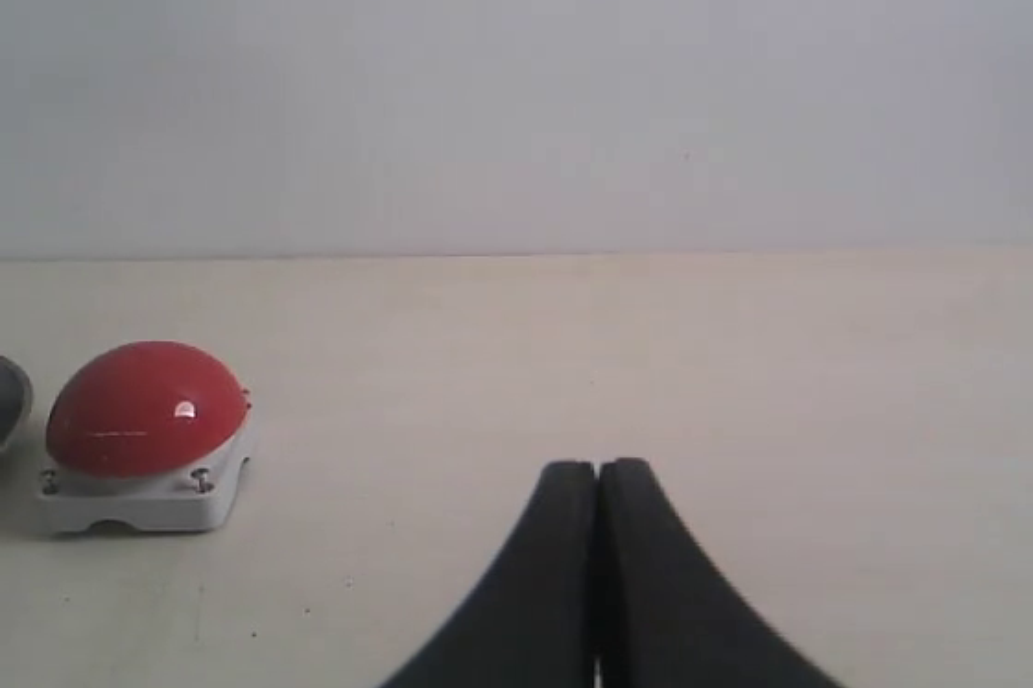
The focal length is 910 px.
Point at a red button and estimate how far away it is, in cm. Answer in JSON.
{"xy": [146, 408], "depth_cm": 43.5}
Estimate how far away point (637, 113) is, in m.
0.654
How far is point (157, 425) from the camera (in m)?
0.434
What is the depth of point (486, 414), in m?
0.530
